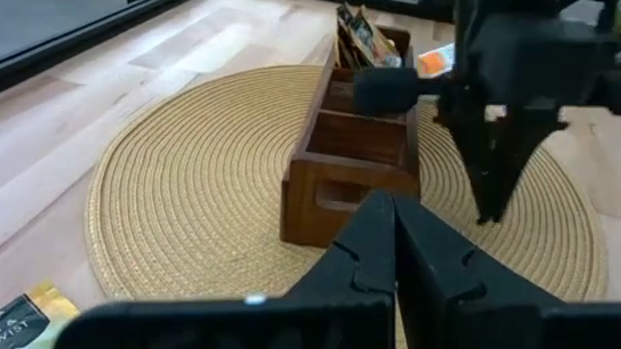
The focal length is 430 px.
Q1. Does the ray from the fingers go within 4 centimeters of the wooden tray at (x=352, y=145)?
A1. No

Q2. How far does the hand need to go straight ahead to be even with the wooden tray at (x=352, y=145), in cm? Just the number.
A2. 17.8

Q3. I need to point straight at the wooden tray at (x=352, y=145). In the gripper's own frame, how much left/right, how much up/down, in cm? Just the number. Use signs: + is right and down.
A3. [-1.4, 5.2]

